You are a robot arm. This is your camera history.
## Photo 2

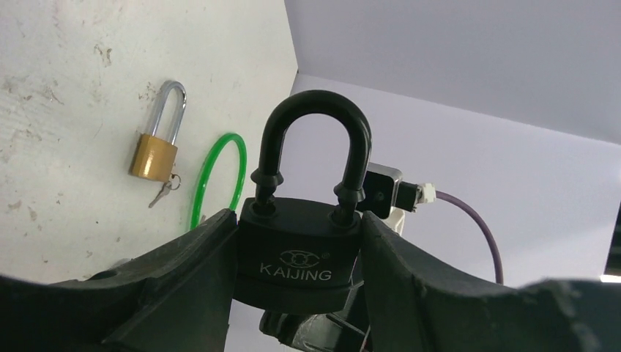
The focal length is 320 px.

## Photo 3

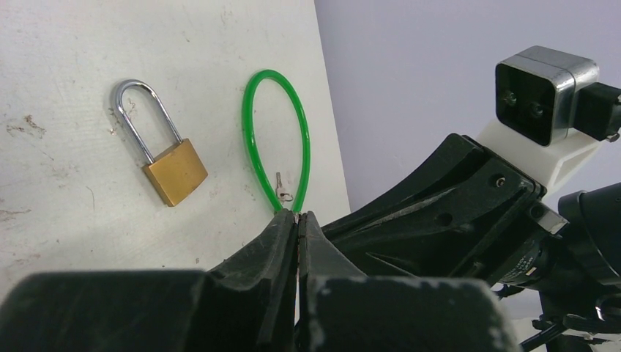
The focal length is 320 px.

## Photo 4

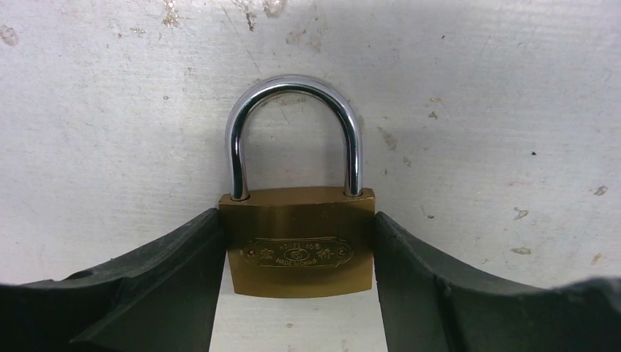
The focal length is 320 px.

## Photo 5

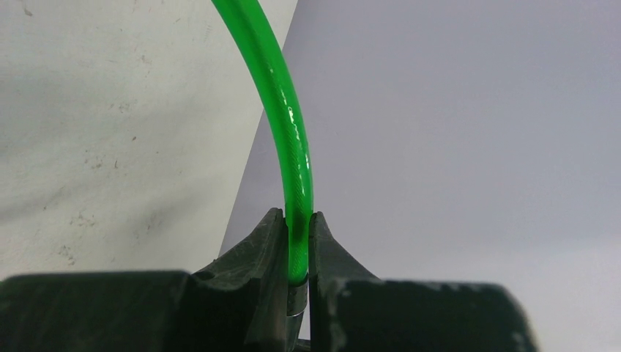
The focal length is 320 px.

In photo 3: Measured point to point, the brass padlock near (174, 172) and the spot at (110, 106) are 7.6 cm apart.
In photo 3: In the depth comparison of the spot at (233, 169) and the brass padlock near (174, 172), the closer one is the brass padlock near (174, 172).
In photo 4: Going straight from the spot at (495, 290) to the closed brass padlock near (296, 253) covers 9.1 cm.
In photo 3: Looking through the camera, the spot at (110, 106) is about 26.4 cm away.
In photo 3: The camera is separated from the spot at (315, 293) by 3.3 cm.
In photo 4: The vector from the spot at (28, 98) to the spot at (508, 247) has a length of 23.0 cm.
